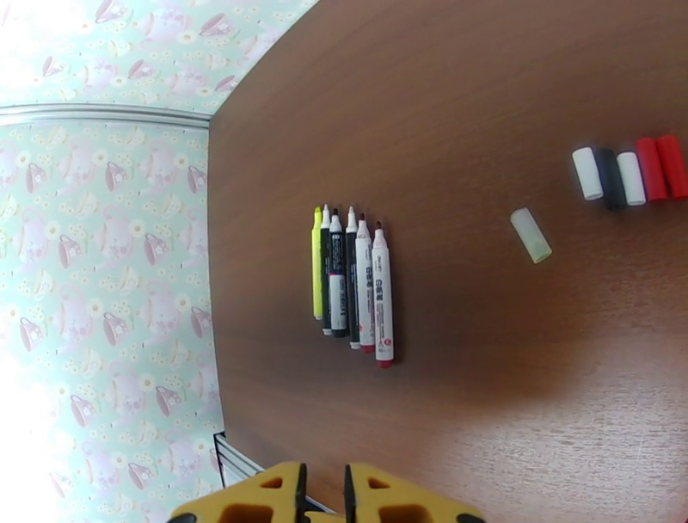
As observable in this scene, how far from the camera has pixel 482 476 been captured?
0.25 metres

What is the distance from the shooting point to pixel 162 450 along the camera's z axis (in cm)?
65.9

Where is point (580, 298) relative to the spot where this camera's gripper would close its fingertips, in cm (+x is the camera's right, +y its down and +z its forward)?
(15.8, -4.2, 10.6)

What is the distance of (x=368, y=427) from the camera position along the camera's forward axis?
0.36 metres

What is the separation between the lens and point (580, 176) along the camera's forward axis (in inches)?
7.09

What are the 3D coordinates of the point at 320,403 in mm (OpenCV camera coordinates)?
(-19, 139, 422)

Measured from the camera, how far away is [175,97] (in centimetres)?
64.2

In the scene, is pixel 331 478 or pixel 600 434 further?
pixel 331 478

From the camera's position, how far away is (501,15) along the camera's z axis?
0.21 meters

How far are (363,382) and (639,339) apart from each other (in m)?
0.27

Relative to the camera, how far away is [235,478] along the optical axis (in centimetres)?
67.1

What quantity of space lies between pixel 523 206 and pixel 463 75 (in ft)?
0.41

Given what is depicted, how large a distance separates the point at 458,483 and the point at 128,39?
76.9 cm

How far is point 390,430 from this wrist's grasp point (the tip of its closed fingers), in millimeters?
265

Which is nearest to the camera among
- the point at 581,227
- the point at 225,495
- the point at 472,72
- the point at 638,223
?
the point at 225,495

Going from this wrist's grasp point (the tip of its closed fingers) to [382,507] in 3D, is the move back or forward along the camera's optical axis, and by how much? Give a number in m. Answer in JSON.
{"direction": "back", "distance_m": 0.023}

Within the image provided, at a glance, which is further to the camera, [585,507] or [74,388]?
[74,388]

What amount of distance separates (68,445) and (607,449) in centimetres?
83.9

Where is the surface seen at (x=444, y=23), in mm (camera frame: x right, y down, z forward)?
(101, -245, 255)

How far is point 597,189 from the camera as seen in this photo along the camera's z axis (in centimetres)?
17.1

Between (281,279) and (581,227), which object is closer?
(581,227)

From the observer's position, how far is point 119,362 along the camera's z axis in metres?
0.62

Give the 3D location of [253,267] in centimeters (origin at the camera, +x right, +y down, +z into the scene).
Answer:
(-12.7, -2.9, 54.7)

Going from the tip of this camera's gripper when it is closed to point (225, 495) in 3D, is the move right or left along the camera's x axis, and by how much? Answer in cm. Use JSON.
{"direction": "left", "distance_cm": 2.7}

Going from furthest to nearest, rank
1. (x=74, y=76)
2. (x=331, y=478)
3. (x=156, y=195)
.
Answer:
(x=156, y=195) → (x=74, y=76) → (x=331, y=478)

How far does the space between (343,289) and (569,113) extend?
0.27 metres

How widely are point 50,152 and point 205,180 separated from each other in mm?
389
